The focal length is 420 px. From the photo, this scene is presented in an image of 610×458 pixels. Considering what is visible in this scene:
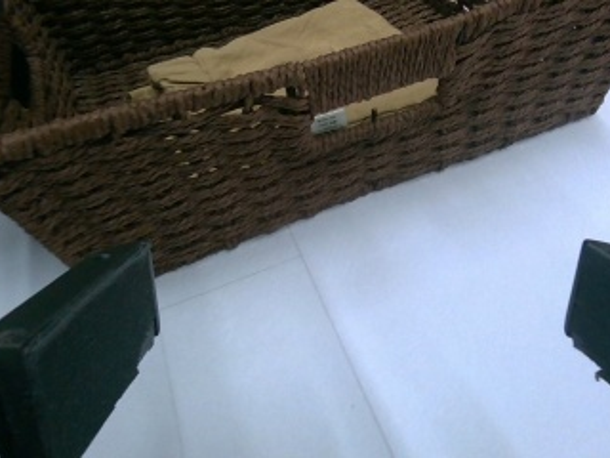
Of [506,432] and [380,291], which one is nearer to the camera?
[506,432]

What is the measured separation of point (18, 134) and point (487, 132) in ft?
0.845

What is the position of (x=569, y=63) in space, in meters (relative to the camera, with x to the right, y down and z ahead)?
(0.165, -0.103, 0.250)

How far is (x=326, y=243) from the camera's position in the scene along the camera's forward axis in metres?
0.261

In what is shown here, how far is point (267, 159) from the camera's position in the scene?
227mm

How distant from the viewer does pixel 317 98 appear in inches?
7.80

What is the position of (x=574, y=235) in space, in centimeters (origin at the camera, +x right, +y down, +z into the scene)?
(16.4, 0.4, 24.4)

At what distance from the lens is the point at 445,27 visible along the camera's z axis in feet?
0.639

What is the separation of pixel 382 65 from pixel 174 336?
182mm

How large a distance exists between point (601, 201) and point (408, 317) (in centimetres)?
15.2

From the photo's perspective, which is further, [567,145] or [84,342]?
[567,145]

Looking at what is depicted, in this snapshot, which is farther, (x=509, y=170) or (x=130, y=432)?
(x=509, y=170)

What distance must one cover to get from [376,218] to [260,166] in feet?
0.281

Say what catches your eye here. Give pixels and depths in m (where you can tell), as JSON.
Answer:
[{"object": "cloth", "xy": [300, 42], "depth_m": 0.362}, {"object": "small white label", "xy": [330, 121]}]

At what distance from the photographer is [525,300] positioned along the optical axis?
224mm

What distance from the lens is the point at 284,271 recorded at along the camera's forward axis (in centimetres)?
25.2

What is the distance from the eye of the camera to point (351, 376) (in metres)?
0.212

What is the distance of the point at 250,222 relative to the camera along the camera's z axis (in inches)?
10.04
